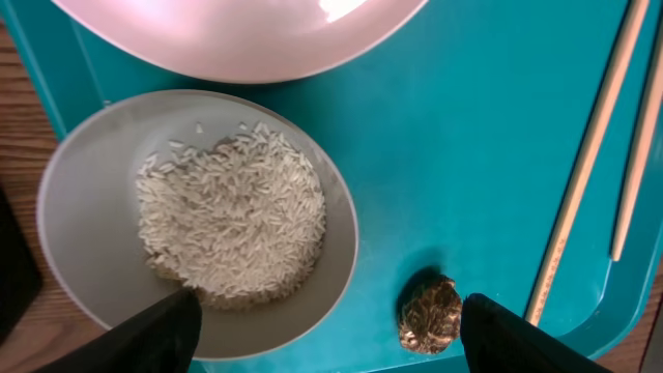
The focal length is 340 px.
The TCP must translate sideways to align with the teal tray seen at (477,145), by 77 mm to the right.
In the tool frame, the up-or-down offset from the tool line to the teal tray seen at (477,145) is 14 mm up.
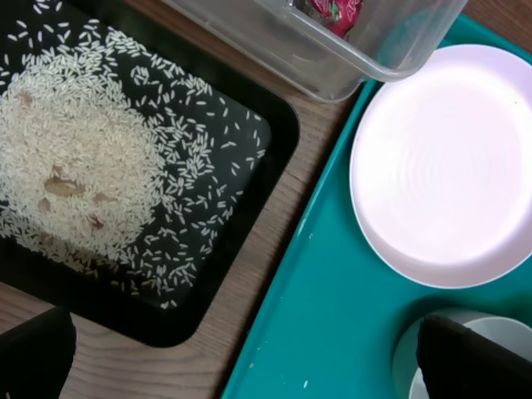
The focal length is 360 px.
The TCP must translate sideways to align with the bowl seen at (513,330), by 204 mm to the right.
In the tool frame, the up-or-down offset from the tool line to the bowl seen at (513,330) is 138 mm down.
